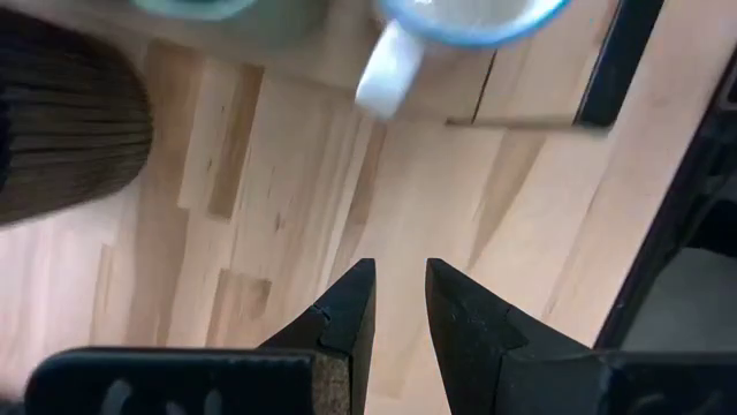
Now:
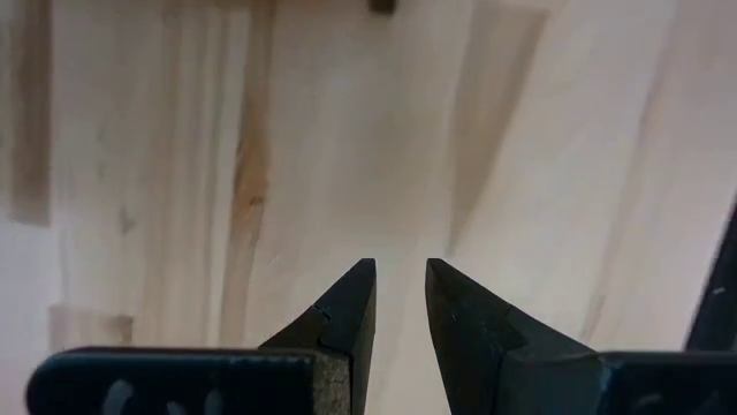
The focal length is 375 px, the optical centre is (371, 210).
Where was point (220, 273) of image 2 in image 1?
[330, 262]
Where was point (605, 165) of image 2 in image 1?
[564, 226]
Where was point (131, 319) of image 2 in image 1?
[270, 282]
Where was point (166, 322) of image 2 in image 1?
[291, 287]
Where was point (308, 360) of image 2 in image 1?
on the gripper
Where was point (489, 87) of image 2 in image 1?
[505, 175]
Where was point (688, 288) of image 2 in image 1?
[602, 301]
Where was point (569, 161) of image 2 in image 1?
[544, 222]
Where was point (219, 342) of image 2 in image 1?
hidden
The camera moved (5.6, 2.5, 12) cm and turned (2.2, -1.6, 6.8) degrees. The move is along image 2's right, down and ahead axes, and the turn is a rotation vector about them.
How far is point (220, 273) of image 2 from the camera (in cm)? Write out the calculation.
In image 1: (330, 262)
Lens distortion: small
Without the rotation = (330, 262) rotated by (-2.2, 1.6, -6.8) degrees = (348, 280)
Disparity in x = 348 − 220 = 128 px
Pixels from centre = 348 − 371 = -23 px
Depth = (focal length × move right − pixels from centre × move ahead) ÷ disparity = (375 × 5.6 − (-23) × 12) ÷ 128 = (2100 − (-276)) ÷ 128 = 2376 ÷ 128 = 18.6 cm
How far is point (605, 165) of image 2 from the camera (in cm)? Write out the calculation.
In image 1: (564, 226)
Lens distortion: small
Without the rotation = (564, 226) rotated by (-2.2, 1.6, -6.8) degrees = (579, 217)
Disparity in y = 217 − 165 = 52 px
Pixels from centre = 217 − 210 = 7 px
Depth = (focal length × move down − pixels from centre × move ahead) ÷ disparity = (375 × 2.5 − 7 × 12) ÷ 52 = (937.5 − 84) ÷ 52 = 853.5 ÷ 52 = 16.4 cm
